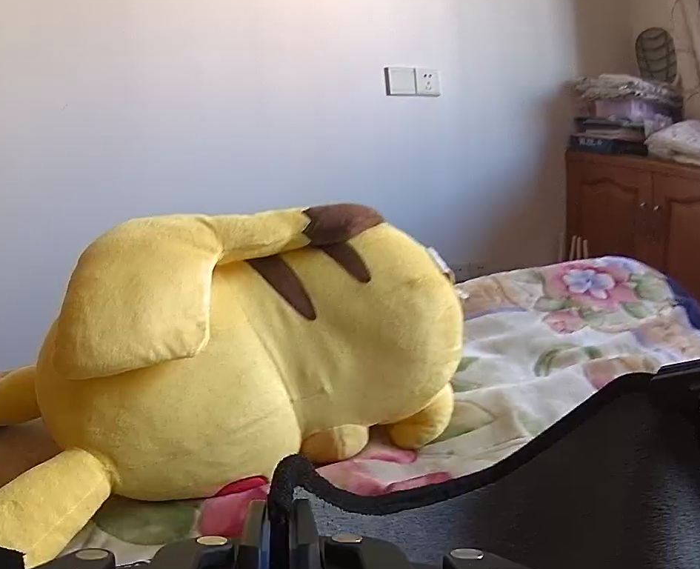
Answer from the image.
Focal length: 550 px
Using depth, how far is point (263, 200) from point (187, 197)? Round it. 20 centimetres
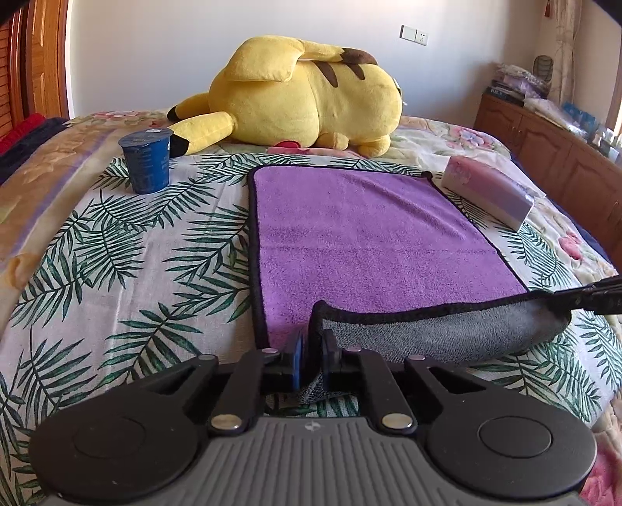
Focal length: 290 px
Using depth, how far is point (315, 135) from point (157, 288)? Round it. 42 centimetres
